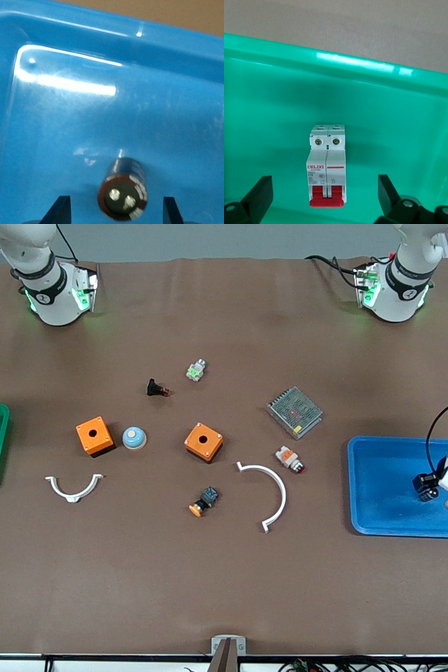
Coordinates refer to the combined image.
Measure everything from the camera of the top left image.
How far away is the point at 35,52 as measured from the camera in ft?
0.617

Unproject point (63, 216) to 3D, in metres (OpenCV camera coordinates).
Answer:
(-0.029, 0.064, 0.142)

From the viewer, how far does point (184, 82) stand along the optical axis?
6.97 inches

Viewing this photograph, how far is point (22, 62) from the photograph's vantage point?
7.46 inches

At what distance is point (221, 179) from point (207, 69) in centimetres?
8.7

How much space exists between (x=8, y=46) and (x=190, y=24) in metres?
0.135

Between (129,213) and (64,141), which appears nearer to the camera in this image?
(129,213)

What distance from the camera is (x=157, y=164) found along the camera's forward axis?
181 millimetres

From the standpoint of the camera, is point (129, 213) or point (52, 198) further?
point (52, 198)

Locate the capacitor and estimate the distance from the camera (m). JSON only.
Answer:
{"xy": [124, 188], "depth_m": 0.139}

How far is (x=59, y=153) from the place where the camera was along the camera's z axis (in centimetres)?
18.9

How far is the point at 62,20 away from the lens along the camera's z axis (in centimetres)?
15.4

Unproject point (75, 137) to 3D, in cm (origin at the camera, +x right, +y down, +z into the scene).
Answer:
(-2.9, 2.1, 18.7)

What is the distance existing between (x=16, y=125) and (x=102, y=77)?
78 mm

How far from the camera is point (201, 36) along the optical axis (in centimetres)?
14.4

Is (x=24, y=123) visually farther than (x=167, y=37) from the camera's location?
Yes

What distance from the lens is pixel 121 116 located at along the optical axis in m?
0.183
